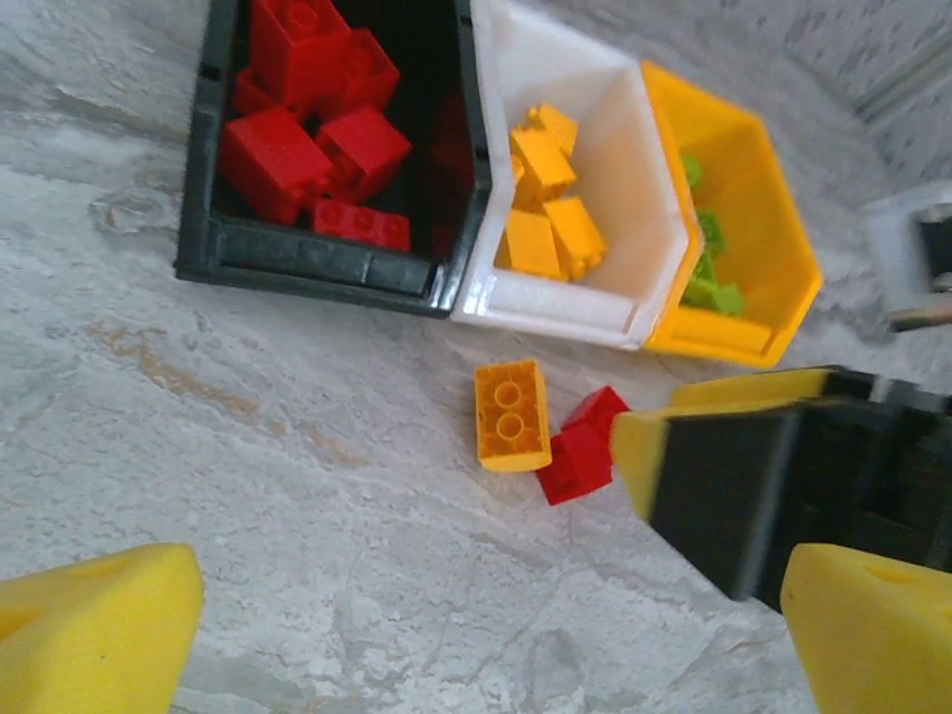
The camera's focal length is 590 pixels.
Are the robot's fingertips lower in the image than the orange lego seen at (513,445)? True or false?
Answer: True.
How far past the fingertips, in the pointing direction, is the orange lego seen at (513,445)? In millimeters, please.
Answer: 166 mm.
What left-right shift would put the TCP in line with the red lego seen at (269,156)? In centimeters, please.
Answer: Left 10.0 cm.
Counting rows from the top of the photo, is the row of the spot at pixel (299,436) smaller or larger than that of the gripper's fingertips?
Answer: Smaller.
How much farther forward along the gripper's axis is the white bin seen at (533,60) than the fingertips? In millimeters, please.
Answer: 325 mm.
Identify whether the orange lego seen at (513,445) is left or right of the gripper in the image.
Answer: Right.
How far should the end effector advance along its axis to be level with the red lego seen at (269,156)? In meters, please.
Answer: 0.205 m.
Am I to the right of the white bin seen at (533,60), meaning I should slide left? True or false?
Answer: False.
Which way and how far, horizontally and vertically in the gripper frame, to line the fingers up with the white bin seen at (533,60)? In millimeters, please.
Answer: Right 25 mm, up 83 mm.
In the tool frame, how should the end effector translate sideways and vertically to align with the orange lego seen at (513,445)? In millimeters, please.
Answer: Right 12 mm, down 87 mm.
